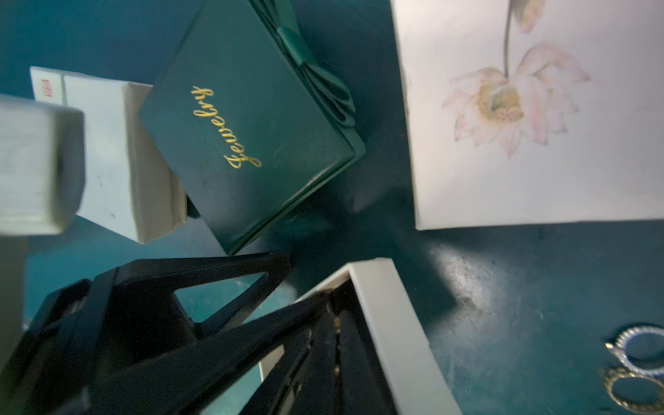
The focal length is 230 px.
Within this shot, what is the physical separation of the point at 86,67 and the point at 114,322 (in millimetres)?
198

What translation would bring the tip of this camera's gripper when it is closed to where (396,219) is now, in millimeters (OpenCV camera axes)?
(29, -42, 25)

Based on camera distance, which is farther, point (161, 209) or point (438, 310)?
point (161, 209)

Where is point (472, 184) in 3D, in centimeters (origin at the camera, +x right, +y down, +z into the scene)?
(5.2, -0.6, 8.5)

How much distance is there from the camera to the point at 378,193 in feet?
0.395

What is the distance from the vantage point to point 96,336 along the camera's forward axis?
0.076 meters

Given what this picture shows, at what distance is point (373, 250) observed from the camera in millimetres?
128

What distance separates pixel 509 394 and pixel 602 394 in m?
0.035

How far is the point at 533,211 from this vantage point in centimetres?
8.1

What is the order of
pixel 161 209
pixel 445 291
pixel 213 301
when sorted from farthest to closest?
pixel 213 301, pixel 161 209, pixel 445 291

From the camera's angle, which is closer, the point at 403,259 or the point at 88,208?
the point at 403,259

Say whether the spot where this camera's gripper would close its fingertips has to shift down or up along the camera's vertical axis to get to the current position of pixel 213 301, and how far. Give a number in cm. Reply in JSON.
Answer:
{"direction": "down", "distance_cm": 2.3}

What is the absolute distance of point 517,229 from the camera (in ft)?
0.335

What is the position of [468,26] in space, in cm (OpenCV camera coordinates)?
(4.4, -5.3, 7.5)

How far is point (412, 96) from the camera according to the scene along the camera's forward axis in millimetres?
86

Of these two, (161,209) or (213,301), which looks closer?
(161,209)

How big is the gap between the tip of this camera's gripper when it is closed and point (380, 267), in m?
0.030

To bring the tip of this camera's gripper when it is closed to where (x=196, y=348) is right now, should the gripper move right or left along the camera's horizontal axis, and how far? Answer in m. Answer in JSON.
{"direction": "left", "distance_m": 0.046}

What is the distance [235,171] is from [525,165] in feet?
0.370

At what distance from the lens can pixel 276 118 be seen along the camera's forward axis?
0.308 feet

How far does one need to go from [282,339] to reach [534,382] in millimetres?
125

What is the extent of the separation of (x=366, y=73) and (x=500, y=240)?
9.5cm

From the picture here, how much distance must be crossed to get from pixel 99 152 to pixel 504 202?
20.7cm

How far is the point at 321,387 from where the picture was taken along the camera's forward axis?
6.0 centimetres

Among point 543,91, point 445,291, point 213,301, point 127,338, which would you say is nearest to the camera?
point 543,91

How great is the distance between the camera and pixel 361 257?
0.131 meters

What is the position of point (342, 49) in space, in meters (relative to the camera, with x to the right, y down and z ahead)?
(0.005, -0.067, 0.111)
